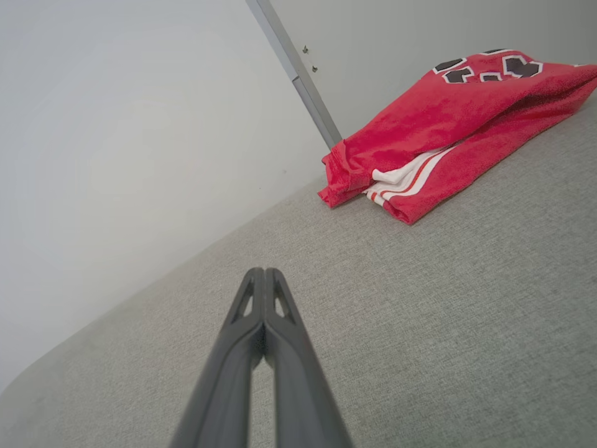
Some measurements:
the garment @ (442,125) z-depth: 29 cm
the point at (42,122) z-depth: 45 cm
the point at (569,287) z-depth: 17 cm
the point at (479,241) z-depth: 22 cm
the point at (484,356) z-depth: 17 cm
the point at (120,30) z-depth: 44 cm
